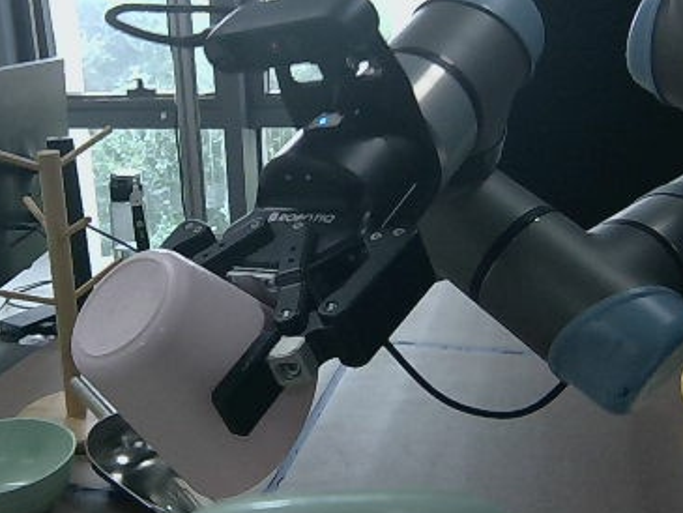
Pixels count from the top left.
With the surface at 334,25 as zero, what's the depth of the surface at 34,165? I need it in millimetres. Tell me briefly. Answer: About 390 millimetres further away.
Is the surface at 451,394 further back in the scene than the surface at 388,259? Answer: Yes.
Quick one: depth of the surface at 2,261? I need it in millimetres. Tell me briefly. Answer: 1283 millimetres from the camera.
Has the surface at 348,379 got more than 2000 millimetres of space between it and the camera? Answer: No.
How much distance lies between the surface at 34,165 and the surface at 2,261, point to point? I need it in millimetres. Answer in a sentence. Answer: That's roughly 507 millimetres.
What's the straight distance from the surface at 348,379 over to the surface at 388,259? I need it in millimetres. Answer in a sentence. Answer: The distance is about 620 millimetres.
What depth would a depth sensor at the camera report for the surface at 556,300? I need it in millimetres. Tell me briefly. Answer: Looks like 569 millimetres.
